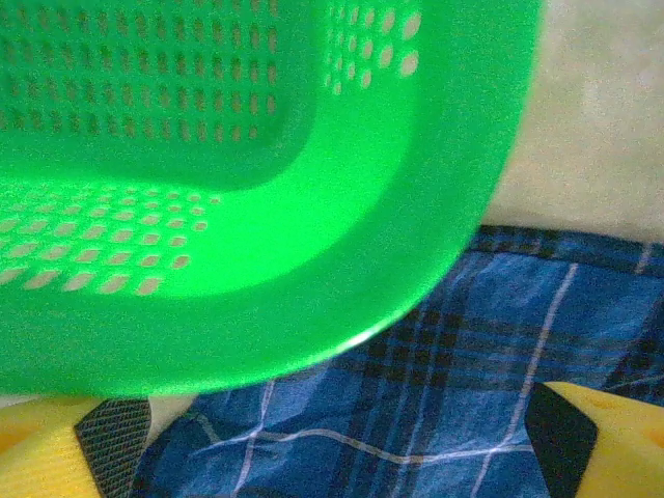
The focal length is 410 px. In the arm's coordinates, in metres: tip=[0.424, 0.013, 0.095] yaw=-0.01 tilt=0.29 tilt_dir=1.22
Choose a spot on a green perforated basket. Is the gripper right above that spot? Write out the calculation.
Green perforated basket: at (206, 187)
Where the gripper would land: (319, 275)
Gap right in the image: about -0.043 m
Gap up in the image: about 0.038 m
Image right, in the arm's axes = (cos(yaw), sin(yaw)) = (cos(-0.01), sin(-0.01)) = (1.000, -0.010)
Image up, in the arm's axes = (-sin(yaw), cos(yaw)) = (0.010, 1.000)
Move = gap right * image right + gap up * image up = -0.043 * (1.000, -0.010) + 0.038 * (0.010, 1.000) = (-0.043, 0.038) m
Target = tip + move = (0.424, 0.013) + (-0.043, 0.038) = (0.381, 0.051) m
Length of the move = sqrt((-0.043)^2 + 0.038^2) = 0.057 m
Lined up (within 0.02 m)? 0.057 >= 0.02, so no
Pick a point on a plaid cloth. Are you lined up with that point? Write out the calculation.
Plaid cloth: at (436, 394)
Where the gripper would land: (319, 275)
Gap right in the image: about 0.053 m
Gap up in the image: about -0.056 m
Image right, in the arm's axes = (cos(yaw), sin(yaw)) = (cos(-0.01), sin(-0.01)) = (1.000, -0.010)
Image up, in the arm's axes = (-sin(yaw), cos(yaw)) = (0.010, 1.000)
Move = gap right * image right + gap up * image up = 0.053 * (1.000, -0.010) + (-0.056) * (0.010, 1.000) = (0.052, -0.057) m
Target = tip + move = (0.424, 0.013) + (0.052, -0.057) = (0.476, -0.044) m
Length of the move = sqrt(0.052^2 + (-0.057)^2) = 0.077 m
Lined up (within 0.02 m)? 0.077 >= 0.02, so no
